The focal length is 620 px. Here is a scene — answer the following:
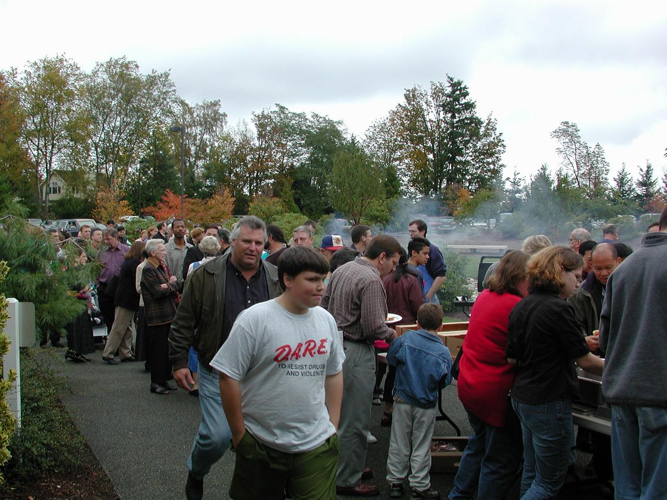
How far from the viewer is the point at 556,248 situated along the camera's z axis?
375 centimetres

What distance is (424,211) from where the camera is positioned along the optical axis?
48.2 m

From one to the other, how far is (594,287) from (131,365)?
6590 mm

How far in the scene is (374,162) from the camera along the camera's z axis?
24.8 metres

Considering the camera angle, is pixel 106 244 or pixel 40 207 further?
pixel 40 207

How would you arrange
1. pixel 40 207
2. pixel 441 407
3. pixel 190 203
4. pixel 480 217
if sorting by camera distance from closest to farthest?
pixel 441 407 → pixel 480 217 → pixel 190 203 → pixel 40 207

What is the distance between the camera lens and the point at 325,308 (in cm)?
496

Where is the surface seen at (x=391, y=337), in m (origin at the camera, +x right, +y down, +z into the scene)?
(0.43, 0.65, 4.61)

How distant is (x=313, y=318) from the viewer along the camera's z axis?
10.1 ft

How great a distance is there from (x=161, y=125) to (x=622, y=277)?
5524cm

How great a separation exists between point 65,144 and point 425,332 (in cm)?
4943

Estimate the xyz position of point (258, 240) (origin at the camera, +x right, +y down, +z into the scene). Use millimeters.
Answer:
(-510, -62, 4180)

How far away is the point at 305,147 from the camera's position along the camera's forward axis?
58.8 metres

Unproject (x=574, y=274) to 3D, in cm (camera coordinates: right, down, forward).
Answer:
(149, 15, 382)

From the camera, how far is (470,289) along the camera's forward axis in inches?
562

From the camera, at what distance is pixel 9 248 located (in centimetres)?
570

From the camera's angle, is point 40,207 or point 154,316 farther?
point 40,207

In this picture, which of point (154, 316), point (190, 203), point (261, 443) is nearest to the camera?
point (261, 443)

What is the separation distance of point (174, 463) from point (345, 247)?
308 centimetres

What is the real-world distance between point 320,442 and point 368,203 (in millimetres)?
21117

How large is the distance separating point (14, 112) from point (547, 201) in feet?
121

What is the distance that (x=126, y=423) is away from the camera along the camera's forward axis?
20.4ft

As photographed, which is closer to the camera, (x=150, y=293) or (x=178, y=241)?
(x=150, y=293)
